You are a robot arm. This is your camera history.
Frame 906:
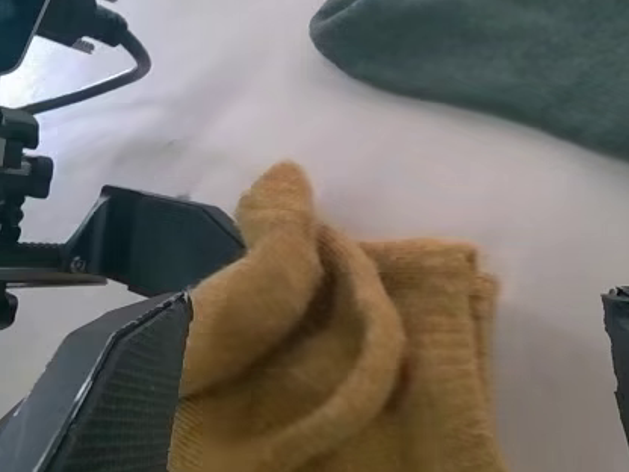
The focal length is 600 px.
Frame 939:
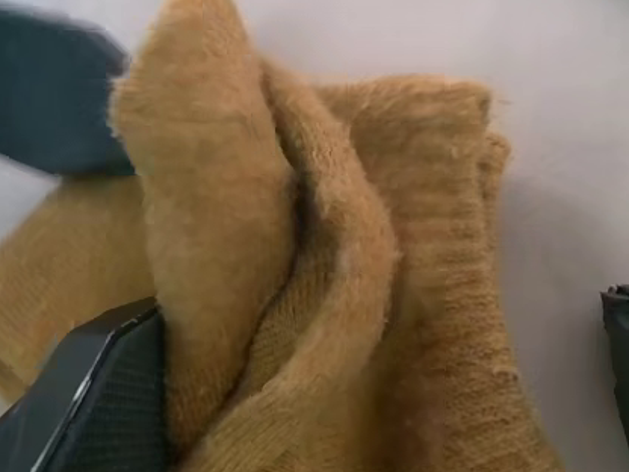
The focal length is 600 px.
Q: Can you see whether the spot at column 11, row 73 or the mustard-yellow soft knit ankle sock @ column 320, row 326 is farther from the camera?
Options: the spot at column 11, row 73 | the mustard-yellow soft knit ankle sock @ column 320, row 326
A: the spot at column 11, row 73
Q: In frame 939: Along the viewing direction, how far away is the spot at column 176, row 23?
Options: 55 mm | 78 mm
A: 78 mm
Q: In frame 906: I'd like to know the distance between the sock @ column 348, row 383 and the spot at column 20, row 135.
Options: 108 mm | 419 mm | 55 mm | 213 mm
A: 108 mm
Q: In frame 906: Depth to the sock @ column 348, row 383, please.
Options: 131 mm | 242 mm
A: 131 mm
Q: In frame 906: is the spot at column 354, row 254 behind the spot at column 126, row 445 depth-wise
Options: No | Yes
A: Yes
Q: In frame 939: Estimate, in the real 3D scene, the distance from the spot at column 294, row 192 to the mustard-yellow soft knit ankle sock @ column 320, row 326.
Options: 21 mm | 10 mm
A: 21 mm
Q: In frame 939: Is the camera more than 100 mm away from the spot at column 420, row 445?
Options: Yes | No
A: No
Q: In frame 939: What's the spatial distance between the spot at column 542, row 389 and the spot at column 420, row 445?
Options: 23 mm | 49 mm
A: 23 mm
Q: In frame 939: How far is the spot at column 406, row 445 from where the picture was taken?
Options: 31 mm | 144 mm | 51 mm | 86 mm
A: 86 mm
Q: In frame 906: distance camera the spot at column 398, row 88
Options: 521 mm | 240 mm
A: 240 mm
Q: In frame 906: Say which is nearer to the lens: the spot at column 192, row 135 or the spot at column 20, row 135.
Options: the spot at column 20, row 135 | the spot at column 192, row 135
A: the spot at column 20, row 135
